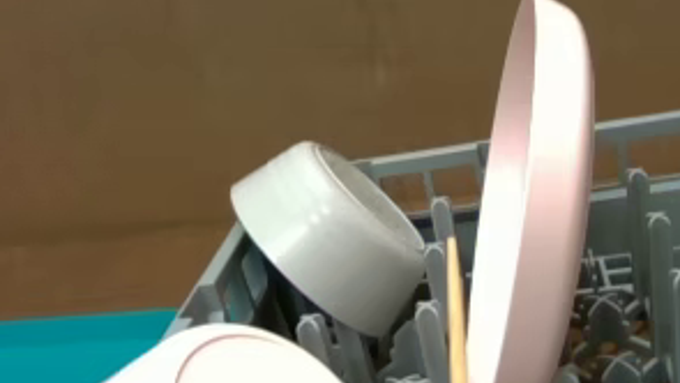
| measured depth of the spot at (273,10) (inches) | 24.3 |
| more remote of the spot at (137,284) and the spot at (669,363) | spot at (137,284) |
| the spot at (180,296) range from camera (inches) | 23.5 |
| the spot at (236,19) depth value (inches) | 24.8 |
